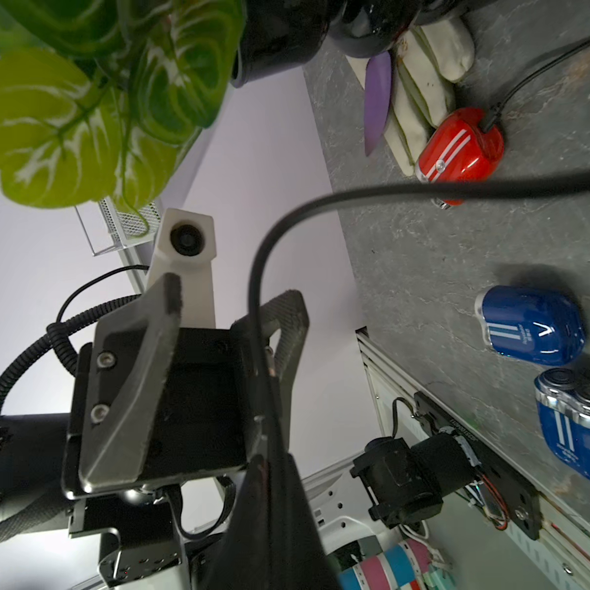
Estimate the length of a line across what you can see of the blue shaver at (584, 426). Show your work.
Real size ≈ 6.6 cm
Edge pixels: (584, 380), (586, 478)
Apparent size = √((586 - 584)² + (478 - 380)²) = 98 px
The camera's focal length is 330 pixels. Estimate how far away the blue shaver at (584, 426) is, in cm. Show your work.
Distance = focal length × real size / apparent size = 330 × 6.6 / 98 = 22.2 cm
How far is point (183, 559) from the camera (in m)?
0.243
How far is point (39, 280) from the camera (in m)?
0.589
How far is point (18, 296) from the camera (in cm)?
58.9
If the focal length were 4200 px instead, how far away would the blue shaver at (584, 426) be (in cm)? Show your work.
Distance = focal length × real size / apparent size = 4200 × 6.6 / 98 = 282.9 cm
